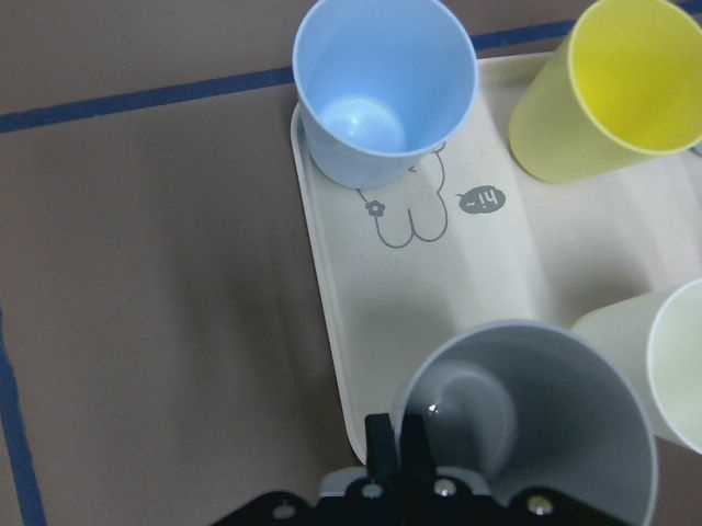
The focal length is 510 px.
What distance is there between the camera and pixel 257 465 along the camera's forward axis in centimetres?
25.5

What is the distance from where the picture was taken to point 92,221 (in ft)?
0.850

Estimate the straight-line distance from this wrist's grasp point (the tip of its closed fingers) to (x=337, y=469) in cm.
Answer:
11.2

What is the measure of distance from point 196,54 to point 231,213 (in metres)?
0.091

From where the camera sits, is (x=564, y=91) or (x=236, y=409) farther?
(x=236, y=409)

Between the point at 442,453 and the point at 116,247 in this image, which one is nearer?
the point at 442,453

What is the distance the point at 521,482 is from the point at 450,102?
0.527ft

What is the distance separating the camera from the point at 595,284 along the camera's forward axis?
296mm

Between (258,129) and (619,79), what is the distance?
192 mm

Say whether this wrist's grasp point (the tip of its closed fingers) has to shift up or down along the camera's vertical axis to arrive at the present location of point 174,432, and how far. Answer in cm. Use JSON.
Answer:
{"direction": "down", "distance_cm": 2.5}

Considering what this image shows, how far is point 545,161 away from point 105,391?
0.253 meters

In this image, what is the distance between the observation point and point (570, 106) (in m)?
0.219

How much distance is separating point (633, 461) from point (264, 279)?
0.598 feet

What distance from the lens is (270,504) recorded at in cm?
10.5

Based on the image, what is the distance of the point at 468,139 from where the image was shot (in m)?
0.296

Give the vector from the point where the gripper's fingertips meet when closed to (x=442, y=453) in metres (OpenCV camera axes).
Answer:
(0.026, 0.024, 0.059)

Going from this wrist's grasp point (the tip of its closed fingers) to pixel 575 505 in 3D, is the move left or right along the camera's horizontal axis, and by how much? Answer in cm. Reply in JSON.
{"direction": "right", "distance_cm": 3.3}

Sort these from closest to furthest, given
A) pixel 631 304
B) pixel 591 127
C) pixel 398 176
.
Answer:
pixel 591 127
pixel 631 304
pixel 398 176

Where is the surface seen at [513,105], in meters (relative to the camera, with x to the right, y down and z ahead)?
(0.095, -0.095, 0.303)

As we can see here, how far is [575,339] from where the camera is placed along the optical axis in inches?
6.14

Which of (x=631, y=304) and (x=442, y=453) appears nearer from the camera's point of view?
(x=442, y=453)

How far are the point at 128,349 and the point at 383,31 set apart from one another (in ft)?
0.641

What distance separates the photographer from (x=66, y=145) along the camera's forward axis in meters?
0.262

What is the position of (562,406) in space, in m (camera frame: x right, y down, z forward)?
(0.074, 0.050, 0.180)

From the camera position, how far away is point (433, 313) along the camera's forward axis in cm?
27.9

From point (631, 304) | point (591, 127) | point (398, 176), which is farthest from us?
point (398, 176)

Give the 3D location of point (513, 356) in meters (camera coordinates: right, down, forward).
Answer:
(0.059, 0.034, 0.189)
